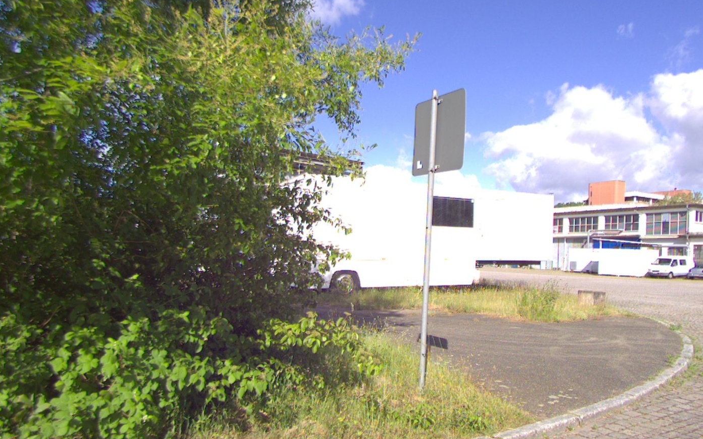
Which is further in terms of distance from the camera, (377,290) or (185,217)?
(377,290)

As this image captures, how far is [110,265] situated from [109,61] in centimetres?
265

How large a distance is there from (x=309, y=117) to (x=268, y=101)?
406mm

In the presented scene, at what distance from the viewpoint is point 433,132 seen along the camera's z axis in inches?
197

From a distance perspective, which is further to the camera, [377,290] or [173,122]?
[377,290]

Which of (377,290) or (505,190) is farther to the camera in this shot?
(505,190)

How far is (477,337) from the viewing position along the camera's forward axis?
8.52 m

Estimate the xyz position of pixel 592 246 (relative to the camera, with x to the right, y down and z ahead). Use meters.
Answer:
(27.52, 2.95, 56.40)

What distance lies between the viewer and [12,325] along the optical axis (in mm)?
3235

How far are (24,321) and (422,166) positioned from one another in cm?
368

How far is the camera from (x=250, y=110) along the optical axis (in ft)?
9.03

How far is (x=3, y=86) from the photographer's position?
237 centimetres

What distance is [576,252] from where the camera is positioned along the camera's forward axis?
57.2m

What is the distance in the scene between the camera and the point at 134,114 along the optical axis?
8.79 feet

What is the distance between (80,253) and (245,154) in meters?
1.74

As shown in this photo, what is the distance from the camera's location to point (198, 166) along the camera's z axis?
9.71 ft

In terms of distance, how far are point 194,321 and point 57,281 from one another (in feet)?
4.15

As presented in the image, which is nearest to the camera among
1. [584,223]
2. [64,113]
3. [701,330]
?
[64,113]

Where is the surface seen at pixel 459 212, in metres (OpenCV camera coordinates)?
(4.12, -0.22, 19.08)

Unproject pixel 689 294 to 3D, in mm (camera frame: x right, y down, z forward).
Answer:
(15765, 3373, 22797)

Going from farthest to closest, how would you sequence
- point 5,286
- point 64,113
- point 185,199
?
point 5,286 → point 185,199 → point 64,113

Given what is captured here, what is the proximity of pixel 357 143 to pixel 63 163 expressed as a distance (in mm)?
1874

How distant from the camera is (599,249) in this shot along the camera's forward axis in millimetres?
51723
